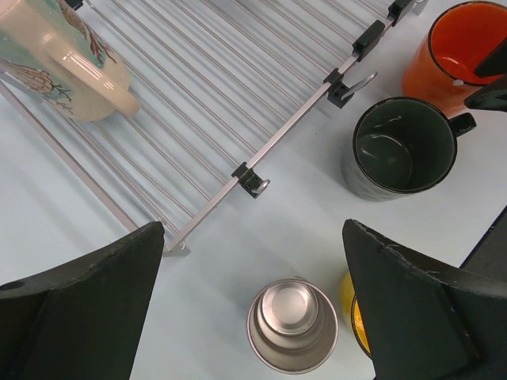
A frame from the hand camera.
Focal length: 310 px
Question: With axes x right, y down, z forward, give the vector in mm that goes from the camera to the cup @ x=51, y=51.
Answer: (-168, -116, 252)

Question: so where's the dark grey mug relative to the camera? x, y, z please, in mm, axes x right, y down, z forward.
Answer: (165, -47, 348)

